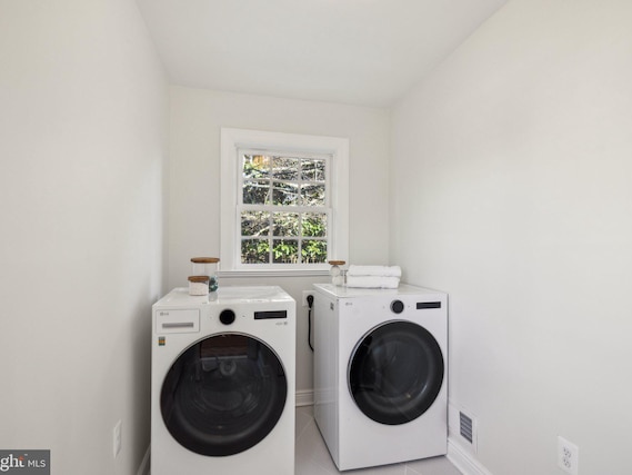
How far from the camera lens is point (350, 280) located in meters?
2.38

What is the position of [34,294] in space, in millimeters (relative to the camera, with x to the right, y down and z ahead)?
(-736, 149, 955)

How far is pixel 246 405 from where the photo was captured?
1761 mm

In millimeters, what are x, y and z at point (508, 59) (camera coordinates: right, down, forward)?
(940, -869, 1693)

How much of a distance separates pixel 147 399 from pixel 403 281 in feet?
6.11

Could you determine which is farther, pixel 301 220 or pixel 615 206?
pixel 301 220

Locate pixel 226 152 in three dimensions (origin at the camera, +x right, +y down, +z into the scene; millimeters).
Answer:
(-680, -641, 2711)

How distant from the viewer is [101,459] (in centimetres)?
139

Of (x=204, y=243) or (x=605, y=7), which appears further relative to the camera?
(x=204, y=243)

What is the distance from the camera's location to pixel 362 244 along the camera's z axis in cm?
297

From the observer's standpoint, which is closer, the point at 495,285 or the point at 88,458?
the point at 88,458

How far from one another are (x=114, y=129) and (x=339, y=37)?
1290mm

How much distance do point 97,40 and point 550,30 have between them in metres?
1.79

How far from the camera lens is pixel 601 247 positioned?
124cm

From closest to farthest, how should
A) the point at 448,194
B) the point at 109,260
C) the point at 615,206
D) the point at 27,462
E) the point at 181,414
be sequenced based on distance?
1. the point at 27,462
2. the point at 615,206
3. the point at 109,260
4. the point at 181,414
5. the point at 448,194

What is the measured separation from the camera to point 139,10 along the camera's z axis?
1.82 m

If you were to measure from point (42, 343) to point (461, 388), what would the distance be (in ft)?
6.49

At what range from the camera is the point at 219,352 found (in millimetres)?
1741

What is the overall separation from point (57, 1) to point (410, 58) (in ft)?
6.07

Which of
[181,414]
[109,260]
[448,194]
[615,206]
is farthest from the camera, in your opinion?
[448,194]

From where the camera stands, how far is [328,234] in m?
3.02

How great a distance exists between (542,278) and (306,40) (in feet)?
5.77

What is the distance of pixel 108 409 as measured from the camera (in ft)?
4.83
